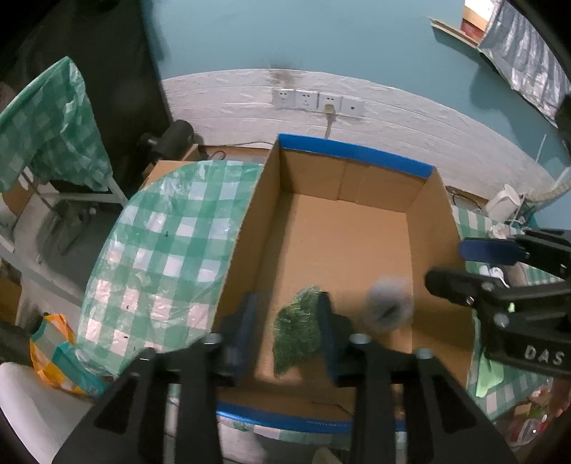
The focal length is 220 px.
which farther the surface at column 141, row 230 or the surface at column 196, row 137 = surface at column 196, row 137
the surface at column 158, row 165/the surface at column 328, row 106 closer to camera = surface at column 158, row 165
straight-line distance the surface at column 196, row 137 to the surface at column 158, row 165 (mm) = 662
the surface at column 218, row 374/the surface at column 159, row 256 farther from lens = surface at column 159, row 256
